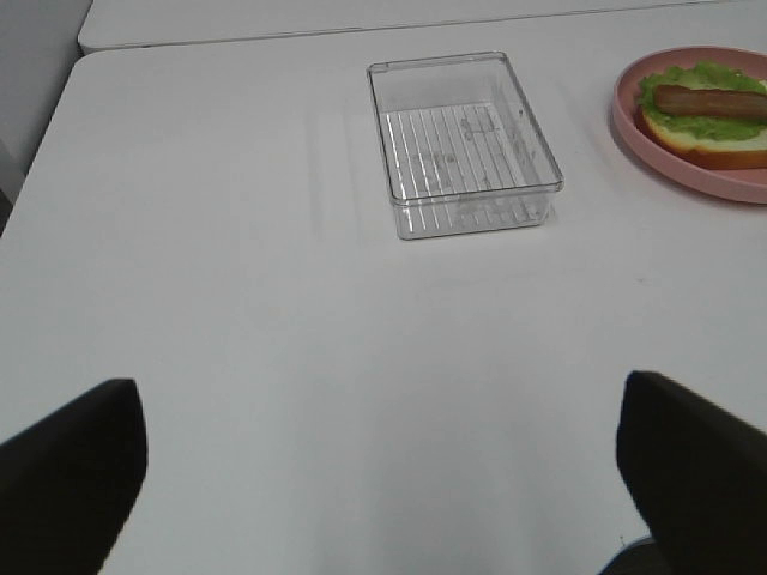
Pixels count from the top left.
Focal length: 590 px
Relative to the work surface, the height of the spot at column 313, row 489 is 0 inches.
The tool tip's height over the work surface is 10 inches.
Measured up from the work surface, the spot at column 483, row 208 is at 1 inch.
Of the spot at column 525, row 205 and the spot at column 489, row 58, the spot at column 525, row 205 is lower.
